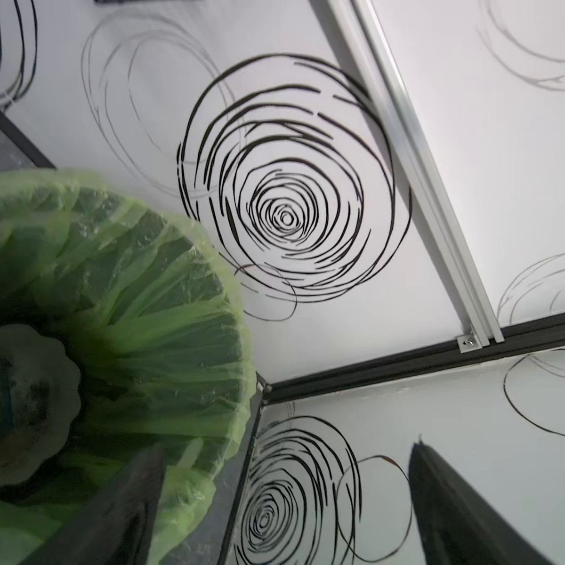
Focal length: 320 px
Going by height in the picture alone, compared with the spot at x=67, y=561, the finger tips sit higher.
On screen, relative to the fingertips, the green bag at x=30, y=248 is higher.
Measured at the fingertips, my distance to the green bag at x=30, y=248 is 8 inches.
